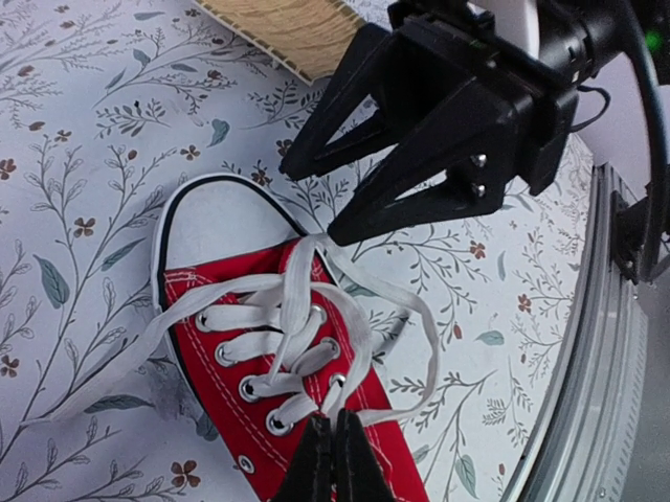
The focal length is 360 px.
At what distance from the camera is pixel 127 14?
0.256 m

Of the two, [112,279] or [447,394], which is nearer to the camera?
[112,279]

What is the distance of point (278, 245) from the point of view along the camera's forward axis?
6.28 inches

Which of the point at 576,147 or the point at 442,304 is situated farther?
the point at 576,147

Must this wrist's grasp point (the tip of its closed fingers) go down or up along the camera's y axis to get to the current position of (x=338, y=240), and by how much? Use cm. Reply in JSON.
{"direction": "up", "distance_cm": 5.4}

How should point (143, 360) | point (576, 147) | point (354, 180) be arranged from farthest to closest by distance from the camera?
point (576, 147) → point (354, 180) → point (143, 360)

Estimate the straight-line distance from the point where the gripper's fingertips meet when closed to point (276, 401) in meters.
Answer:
0.030

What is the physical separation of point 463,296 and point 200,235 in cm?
18.5

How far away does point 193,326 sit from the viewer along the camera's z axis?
12.8cm

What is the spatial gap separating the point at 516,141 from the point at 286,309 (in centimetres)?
10.8

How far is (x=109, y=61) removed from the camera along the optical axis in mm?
223

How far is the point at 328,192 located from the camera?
0.790 feet

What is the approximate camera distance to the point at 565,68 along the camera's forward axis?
12.2 cm

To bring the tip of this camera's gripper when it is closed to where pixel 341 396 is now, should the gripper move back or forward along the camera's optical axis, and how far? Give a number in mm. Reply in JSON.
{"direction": "forward", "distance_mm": 32}

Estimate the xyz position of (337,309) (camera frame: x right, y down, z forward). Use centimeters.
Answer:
(0.2, 2.6, 14.8)

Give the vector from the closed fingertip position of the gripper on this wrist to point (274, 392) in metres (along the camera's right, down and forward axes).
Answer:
(-0.021, 0.000, 0.024)

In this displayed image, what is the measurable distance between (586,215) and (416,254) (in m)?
0.326

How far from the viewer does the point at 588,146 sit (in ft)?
1.876

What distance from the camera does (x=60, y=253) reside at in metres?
0.155

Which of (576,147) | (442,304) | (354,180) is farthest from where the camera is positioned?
(576,147)

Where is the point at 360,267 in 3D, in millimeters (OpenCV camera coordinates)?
(18, 13, 222)

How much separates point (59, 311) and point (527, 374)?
309mm

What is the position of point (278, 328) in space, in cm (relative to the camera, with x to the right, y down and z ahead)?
(-2.1, 3.2, 13.6)

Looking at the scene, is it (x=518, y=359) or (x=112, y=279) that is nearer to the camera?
(x=112, y=279)

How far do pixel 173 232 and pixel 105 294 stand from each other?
5.9 centimetres

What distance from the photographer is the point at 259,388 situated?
118 millimetres

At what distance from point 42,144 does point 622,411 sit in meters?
0.554
